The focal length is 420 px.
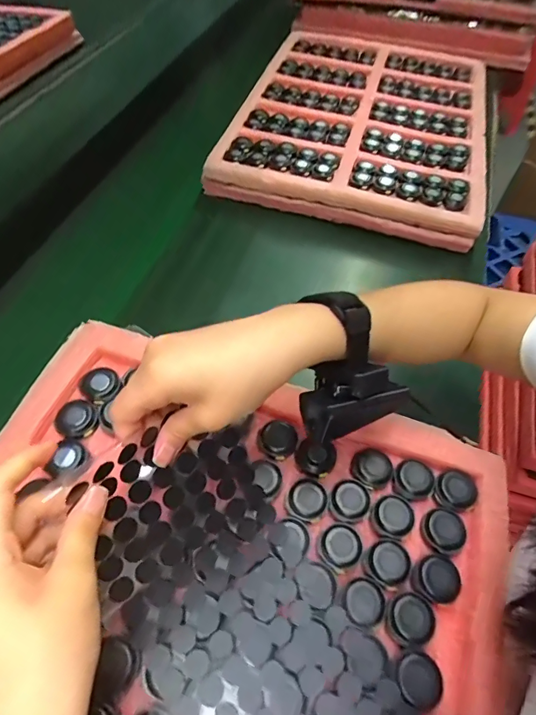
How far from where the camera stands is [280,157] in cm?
59.2

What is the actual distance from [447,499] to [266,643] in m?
0.155

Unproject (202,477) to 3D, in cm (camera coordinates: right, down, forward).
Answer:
(-4.2, 7.6, 26.8)

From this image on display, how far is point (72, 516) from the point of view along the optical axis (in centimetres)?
20.6

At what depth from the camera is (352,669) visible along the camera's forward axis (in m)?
0.242

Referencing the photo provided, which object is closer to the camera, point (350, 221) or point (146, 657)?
point (146, 657)

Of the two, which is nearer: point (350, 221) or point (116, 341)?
point (116, 341)

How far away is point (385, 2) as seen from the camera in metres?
0.852

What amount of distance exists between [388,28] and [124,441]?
0.998 meters

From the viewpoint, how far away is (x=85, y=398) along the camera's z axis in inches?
13.01

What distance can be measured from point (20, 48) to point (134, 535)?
0.948 m

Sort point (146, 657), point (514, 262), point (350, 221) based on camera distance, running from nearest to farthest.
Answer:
point (146, 657)
point (350, 221)
point (514, 262)

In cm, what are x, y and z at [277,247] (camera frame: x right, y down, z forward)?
(1.3, -15.0, 57.4)

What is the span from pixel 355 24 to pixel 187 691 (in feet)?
3.639

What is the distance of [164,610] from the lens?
0.821 feet

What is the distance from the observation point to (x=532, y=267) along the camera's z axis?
91.2cm

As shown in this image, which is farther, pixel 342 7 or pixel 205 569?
pixel 342 7

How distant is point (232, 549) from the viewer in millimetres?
273

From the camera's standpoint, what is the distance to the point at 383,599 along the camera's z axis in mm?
266

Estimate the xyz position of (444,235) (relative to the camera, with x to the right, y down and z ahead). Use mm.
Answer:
(228, -158, 543)

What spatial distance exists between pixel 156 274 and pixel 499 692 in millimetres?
563

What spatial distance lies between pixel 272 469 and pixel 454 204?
0.440m

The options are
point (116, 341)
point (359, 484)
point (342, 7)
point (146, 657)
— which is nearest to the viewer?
point (146, 657)
